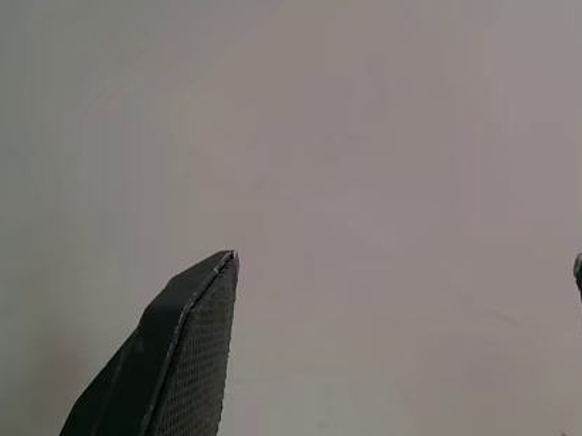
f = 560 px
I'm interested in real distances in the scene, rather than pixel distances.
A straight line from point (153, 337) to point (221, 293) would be two centimetres long.
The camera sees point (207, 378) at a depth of nine centimetres.
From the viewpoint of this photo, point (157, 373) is seven centimetres away.
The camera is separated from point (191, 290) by nine centimetres.
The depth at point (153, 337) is eight centimetres.
